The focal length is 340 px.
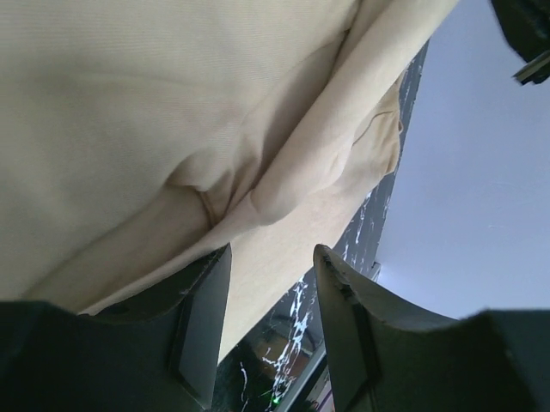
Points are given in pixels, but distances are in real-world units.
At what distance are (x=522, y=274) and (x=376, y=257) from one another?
0.229 meters

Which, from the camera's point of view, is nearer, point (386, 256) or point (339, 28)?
point (339, 28)

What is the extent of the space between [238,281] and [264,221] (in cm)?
4.0

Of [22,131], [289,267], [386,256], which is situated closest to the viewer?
[22,131]

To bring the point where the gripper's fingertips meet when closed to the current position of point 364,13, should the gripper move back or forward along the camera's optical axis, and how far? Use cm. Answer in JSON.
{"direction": "forward", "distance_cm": 3.0}

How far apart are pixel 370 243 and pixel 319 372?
194 millimetres

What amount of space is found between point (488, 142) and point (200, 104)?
0.439m

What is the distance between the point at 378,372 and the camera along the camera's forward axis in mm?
62

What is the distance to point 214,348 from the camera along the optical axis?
11.6cm

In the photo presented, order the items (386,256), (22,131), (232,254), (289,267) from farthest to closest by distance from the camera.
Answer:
(386,256) → (289,267) → (232,254) → (22,131)

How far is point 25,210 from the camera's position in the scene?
0.082 metres

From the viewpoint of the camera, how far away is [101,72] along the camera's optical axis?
0.281 ft

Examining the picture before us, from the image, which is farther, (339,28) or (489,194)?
(489,194)

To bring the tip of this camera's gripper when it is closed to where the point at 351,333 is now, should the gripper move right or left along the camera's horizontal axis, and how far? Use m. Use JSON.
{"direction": "right", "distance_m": 0.021}

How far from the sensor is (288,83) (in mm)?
154

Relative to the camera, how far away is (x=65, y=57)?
0.078 m

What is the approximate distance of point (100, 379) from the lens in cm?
4.9

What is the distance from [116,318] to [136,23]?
7.5 centimetres

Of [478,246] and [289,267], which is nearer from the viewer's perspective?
[289,267]

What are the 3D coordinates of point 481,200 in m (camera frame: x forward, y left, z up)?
(0.470, -0.291, 0.012)

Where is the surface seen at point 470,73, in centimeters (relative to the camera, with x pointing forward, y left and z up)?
(40.5, -23.7, 16.6)

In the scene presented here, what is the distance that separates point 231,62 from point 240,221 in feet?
0.204

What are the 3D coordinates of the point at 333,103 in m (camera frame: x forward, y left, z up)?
(0.161, -0.028, 0.051)

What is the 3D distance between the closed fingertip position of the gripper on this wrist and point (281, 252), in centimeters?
4.5

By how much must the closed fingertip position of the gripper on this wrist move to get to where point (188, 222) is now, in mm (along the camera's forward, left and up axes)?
(-18, 32, 14)

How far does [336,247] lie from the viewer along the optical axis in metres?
0.341

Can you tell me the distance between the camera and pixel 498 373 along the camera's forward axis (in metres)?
0.035
